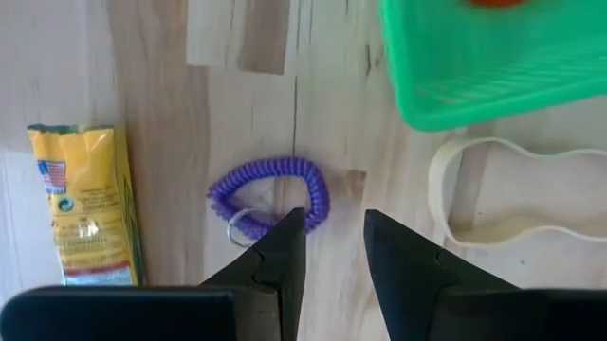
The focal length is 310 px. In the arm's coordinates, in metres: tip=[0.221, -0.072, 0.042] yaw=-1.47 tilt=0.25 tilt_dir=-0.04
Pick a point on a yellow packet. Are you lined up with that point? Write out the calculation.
Yellow packet: pixel (85, 208)
Going straight down, the gripper lands at: (324, 205)
Error right in the image ≈ -0.102 m
Error up in the image ≈ 0.002 m
Image right, in the arm's axes = (cos(yaw), sin(yaw)) = (cos(-1.47), sin(-1.47)) = (0.101, -0.995)
Image up, in the arm's axes = (-sin(yaw), cos(yaw)) = (0.995, 0.101)
Move = error right × image right + error up × image up = -0.102 × (0.101, -0.995) + 0.002 × (0.995, 0.101) = (-0.008, 0.102) m
Goal = tip + move = (0.221, -0.072) + (-0.008, 0.102) = (0.213, 0.030) m
Length of the move = √((-0.008)² + 0.102²) = 0.102 m
Lined up (within 0.02 m)? 0.102 ≥ 0.02, so no
